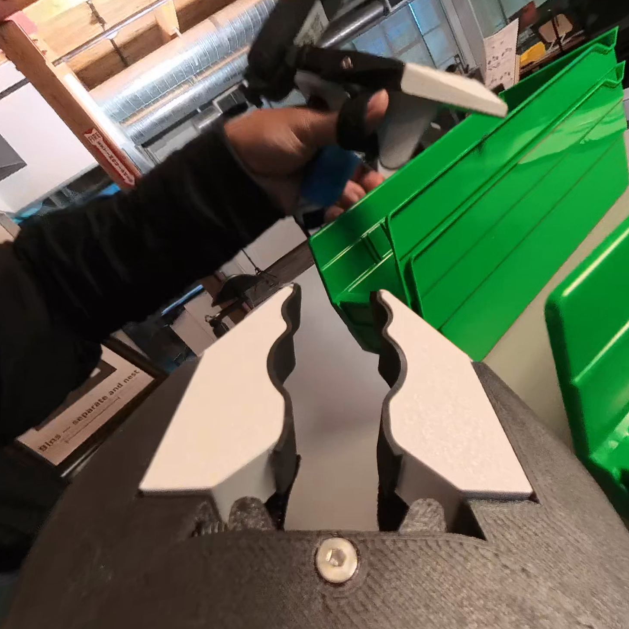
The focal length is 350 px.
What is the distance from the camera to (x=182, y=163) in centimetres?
29.4

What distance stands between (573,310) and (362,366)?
9.68 inches

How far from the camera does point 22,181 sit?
3.842 metres

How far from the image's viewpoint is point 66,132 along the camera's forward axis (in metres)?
3.809

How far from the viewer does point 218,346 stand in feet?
0.327

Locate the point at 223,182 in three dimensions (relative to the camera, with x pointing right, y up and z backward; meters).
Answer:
(-0.070, 0.105, -0.288)

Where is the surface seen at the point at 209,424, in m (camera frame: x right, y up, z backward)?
(-0.022, -0.024, -0.076)

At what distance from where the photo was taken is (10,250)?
0.350 meters

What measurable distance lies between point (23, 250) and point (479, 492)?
1.383 feet

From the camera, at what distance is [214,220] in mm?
299

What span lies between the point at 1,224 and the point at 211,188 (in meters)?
4.478

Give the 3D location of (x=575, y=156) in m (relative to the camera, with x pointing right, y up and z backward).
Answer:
(0.204, 0.122, -0.258)

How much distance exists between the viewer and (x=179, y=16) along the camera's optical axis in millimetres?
4488

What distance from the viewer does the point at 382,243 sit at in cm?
28.6

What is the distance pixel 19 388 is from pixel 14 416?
24mm

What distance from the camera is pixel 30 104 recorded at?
367.4 centimetres
